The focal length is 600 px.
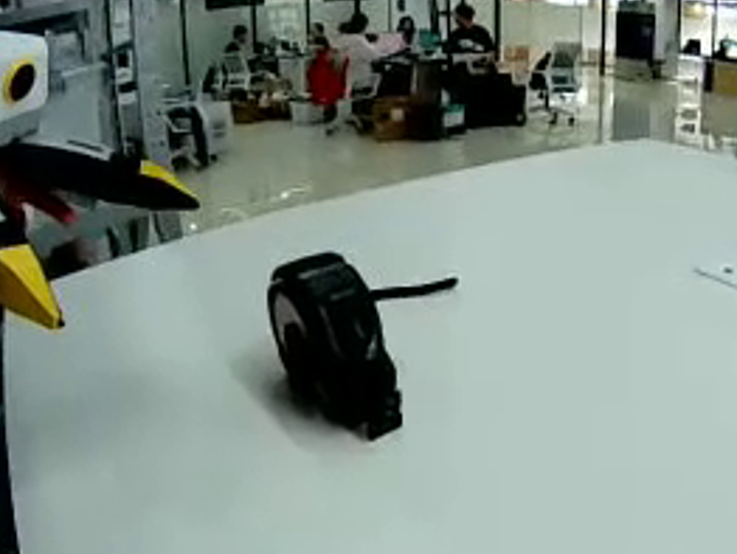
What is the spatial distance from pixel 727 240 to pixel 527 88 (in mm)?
4960

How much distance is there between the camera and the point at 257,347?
0.436 metres

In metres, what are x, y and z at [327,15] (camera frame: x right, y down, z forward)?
(-0.485, -2.682, 5.731)

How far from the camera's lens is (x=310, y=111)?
5.645m

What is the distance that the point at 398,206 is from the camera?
28.92 inches

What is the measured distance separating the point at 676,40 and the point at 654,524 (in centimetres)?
602.4

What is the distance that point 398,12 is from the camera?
18.237 ft

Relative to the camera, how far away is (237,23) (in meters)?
5.659

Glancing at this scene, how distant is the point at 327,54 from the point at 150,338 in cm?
542.1

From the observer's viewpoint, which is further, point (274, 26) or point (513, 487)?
point (274, 26)

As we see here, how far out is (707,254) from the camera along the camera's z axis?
1.785 feet

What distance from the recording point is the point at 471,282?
0.513 meters

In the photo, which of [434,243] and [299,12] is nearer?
[434,243]

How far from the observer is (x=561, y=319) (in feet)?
1.450

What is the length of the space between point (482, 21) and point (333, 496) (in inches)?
230.48

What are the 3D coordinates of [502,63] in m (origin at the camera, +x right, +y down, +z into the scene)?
(1.187, -2.002, 5.197)

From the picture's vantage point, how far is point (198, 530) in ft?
0.890

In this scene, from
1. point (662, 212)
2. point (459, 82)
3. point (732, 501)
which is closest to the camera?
point (732, 501)

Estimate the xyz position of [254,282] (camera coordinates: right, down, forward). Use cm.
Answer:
(-10.6, 0.5, 54.9)

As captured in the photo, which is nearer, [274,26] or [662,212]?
[662,212]

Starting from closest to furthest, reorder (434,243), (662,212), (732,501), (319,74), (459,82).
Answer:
1. (732,501)
2. (434,243)
3. (662,212)
4. (459,82)
5. (319,74)

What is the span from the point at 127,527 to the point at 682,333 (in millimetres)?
397

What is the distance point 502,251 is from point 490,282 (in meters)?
0.074
